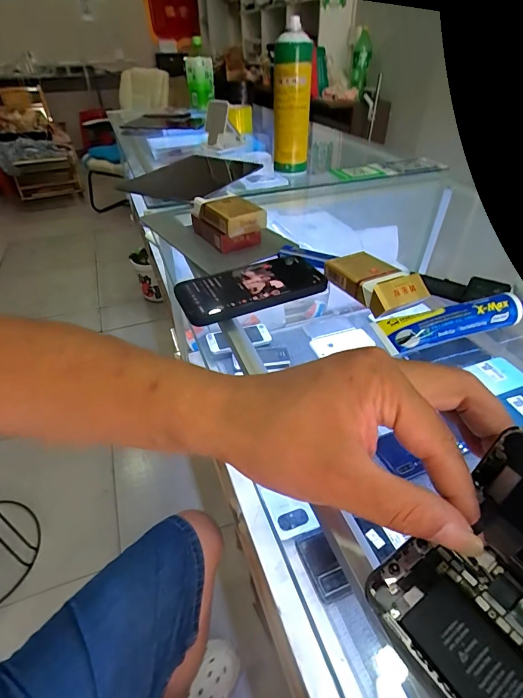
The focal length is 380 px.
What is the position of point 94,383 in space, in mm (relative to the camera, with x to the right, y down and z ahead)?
(-100, 20, 228)

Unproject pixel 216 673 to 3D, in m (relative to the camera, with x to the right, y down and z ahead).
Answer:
(-0.097, 0.697, 0.819)

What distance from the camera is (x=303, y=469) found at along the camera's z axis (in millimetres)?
172

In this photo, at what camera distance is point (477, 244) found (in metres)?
1.765

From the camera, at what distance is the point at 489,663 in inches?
6.27

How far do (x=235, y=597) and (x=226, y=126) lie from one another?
117.6 cm

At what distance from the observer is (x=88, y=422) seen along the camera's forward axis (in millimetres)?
243

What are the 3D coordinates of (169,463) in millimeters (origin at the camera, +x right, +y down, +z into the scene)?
(-304, 379, 1261)

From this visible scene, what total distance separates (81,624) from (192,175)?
0.811 m

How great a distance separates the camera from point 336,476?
0.167 meters

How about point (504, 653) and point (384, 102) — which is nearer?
point (504, 653)

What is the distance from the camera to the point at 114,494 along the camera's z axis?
1.230 metres

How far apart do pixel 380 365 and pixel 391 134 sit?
2.305 metres

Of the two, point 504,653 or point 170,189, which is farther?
point 170,189

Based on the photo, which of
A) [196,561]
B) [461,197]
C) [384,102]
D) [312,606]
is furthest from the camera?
[384,102]

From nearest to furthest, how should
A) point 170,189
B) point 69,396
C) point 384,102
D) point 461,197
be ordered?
point 69,396 < point 170,189 < point 461,197 < point 384,102

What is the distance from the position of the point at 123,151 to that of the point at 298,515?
2334 mm

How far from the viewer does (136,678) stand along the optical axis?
18.02 inches

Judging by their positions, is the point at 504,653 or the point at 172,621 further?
the point at 172,621

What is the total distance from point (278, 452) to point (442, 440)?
0.074 m

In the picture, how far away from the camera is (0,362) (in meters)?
0.259

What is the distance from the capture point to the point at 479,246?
1771mm
